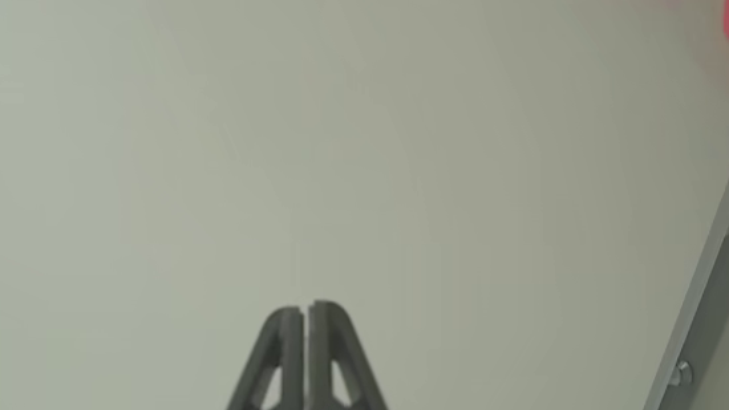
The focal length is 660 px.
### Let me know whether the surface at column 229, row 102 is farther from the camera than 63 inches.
no

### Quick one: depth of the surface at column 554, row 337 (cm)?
around 86 centimeters

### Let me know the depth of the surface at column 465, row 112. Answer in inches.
around 29 inches

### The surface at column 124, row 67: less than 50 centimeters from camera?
no

